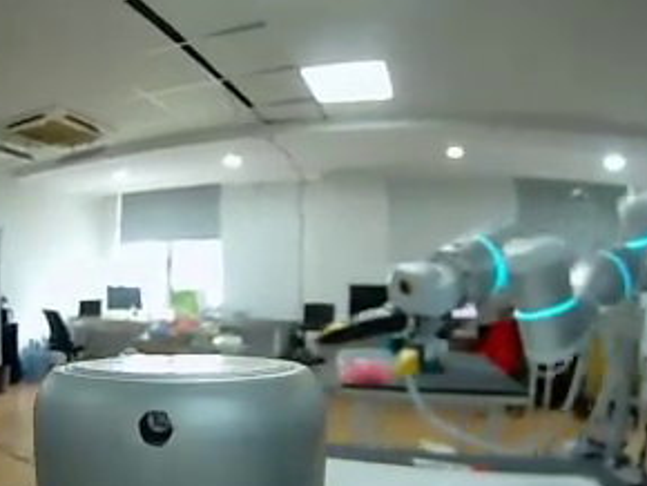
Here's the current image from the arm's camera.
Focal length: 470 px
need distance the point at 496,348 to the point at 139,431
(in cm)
I'd say 429.0 cm.
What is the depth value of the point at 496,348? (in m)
That's 3.952 m.
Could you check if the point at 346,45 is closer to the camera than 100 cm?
no
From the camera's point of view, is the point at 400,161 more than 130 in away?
yes
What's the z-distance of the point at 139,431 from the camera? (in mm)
Around 60 mm.
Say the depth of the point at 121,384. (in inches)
2.5 in.
